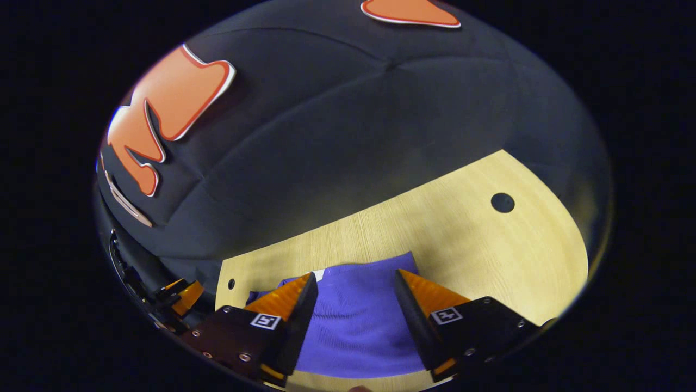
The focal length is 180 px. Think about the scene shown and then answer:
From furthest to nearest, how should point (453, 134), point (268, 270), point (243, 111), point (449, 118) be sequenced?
point (268, 270), point (453, 134), point (449, 118), point (243, 111)

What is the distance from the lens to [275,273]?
1.317ft

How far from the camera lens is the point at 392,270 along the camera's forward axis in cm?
27.7

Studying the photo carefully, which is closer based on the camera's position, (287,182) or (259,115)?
(259,115)

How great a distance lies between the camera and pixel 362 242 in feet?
1.184

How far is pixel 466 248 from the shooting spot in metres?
0.242

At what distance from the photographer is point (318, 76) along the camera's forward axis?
0.455ft

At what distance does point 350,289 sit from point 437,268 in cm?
15.6

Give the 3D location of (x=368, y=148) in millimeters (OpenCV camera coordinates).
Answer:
(29, -88, 248)

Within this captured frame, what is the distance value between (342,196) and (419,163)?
0.167 metres

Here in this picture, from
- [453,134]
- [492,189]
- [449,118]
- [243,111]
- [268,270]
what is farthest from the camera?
[268,270]

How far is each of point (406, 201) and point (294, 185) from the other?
243 millimetres

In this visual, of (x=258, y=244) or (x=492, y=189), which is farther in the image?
(x=258, y=244)

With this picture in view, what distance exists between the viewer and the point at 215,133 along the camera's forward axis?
0.515ft

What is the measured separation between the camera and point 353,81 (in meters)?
0.151

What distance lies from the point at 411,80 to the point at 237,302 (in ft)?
2.327

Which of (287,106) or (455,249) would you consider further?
(455,249)

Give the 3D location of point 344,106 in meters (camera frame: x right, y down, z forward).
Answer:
(-0.005, -0.128, 0.180)

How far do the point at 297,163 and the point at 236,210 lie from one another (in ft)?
0.612

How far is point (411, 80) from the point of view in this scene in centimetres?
15.5

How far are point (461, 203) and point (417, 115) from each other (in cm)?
22.1

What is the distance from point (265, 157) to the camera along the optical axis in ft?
0.713

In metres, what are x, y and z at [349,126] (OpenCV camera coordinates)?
(0.001, -0.109, 0.207)
